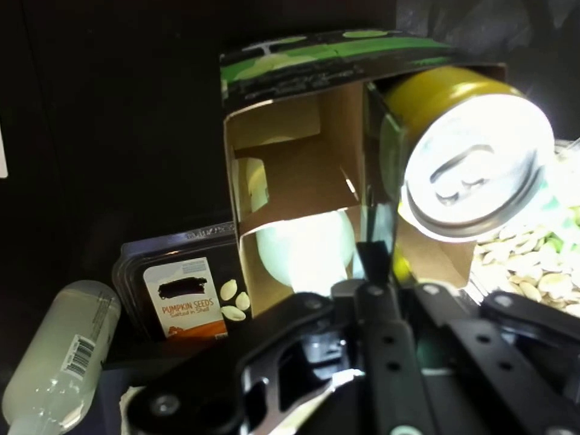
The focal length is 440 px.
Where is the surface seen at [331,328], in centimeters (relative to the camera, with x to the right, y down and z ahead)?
(1.1, 3.0, 12.0)

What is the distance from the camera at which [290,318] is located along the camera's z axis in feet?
0.37

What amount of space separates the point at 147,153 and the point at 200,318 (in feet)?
0.47

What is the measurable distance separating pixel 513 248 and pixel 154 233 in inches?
10.61

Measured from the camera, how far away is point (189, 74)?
28.3 centimetres

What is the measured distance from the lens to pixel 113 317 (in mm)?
335

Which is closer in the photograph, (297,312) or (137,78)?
(297,312)

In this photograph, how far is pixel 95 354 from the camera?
0.966 feet

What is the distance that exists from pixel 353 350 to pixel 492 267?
252mm

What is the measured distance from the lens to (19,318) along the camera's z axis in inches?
13.98

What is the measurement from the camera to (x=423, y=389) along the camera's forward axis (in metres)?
0.08

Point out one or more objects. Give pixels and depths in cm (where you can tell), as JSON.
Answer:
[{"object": "bottle", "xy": [64, 356], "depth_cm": 27.8}, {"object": "yellow can", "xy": [473, 163]}]

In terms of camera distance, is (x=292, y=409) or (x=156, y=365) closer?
(x=292, y=409)

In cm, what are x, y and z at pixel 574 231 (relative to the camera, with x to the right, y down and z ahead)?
(19.6, 0.9, 30.2)

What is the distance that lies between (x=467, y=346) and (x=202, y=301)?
0.950 ft

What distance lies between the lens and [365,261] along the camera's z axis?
15.0 cm

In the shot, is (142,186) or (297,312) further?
(142,186)

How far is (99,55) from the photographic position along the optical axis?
27.3 centimetres
